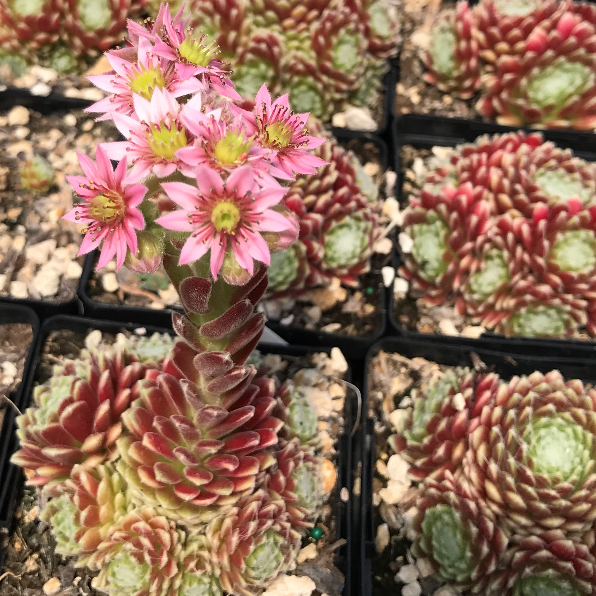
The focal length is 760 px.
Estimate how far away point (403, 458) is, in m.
0.219
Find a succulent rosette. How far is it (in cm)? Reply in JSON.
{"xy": [196, 445], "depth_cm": 17.5}
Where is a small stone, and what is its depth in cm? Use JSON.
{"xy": [329, 476], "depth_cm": 21.7}
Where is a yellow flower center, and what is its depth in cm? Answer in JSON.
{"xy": [198, 51], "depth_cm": 15.5}
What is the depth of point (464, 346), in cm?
23.9
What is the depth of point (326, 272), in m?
0.250
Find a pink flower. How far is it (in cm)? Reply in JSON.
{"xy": [225, 217], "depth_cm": 14.1}
